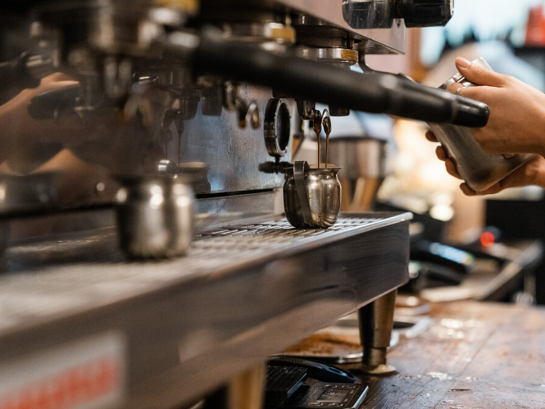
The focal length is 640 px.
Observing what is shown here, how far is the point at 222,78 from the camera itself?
66 centimetres

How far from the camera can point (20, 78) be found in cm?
67

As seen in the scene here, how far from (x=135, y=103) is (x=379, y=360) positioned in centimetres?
77

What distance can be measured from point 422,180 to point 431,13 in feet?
8.86

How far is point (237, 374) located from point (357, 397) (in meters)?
0.35

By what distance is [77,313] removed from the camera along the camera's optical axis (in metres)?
0.45

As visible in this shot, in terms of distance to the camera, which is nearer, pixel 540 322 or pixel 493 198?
pixel 540 322

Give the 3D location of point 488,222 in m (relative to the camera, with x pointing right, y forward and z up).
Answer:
(1.18, 3.48, -0.10)

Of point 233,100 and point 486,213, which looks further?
point 486,213

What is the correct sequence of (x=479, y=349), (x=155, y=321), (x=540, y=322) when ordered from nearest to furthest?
(x=155, y=321), (x=479, y=349), (x=540, y=322)

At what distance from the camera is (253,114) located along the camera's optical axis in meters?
0.74

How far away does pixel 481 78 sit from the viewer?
102 cm

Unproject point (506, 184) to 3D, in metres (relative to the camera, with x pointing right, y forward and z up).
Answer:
(0.50, 1.35, 0.04)

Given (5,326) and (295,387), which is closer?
(5,326)

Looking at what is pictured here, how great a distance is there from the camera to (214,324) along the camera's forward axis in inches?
23.3

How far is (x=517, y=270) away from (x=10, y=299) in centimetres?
238

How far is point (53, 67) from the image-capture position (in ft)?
2.30

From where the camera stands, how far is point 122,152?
0.81 metres

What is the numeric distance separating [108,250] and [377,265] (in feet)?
1.41

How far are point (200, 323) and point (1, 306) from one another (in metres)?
0.18

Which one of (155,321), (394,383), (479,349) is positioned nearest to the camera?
(155,321)

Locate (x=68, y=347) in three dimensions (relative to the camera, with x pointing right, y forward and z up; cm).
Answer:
(-14, 44, -10)

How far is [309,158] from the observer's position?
1494mm
